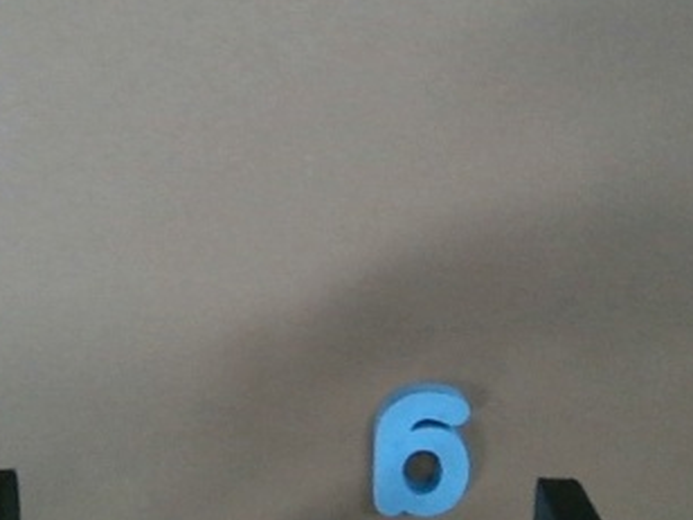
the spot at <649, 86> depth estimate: 0.214 m
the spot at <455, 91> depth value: 0.212 m
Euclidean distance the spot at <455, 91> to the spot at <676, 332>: 0.085 m
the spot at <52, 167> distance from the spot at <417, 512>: 0.125 m
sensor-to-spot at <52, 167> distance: 0.211 m
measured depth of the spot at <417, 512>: 0.226 m
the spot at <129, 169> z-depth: 0.212 m
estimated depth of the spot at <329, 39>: 0.208 m
